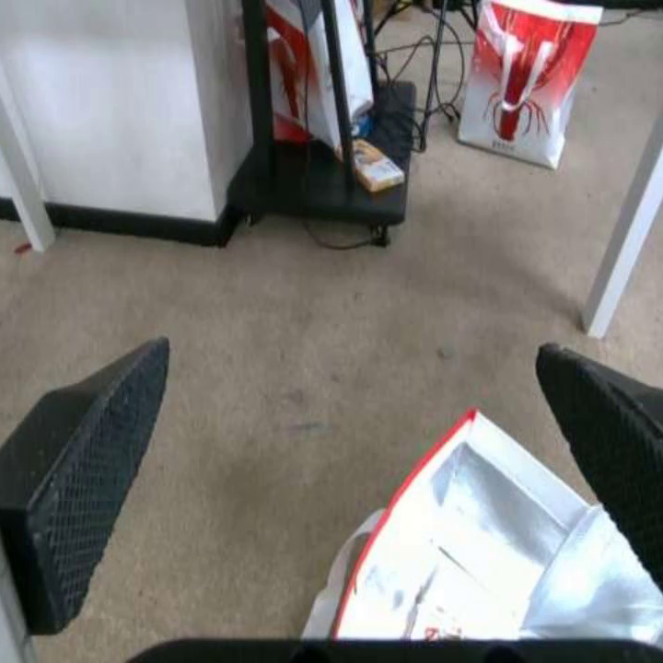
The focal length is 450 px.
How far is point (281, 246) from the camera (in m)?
1.005
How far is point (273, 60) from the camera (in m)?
1.008
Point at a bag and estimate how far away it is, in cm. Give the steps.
Pixel: (533, 42)
Edge pixels: (473, 58), (574, 87)
Span in the image = √((574 − 473)² + (87 − 58)²) = 105 px
Physical span ≈ 25.6 cm
Distance from the camera = focal length × physical span ÷ span in the image = 450 × 25.6 ÷ 105 = 109.7 cm
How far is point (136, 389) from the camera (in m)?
0.096
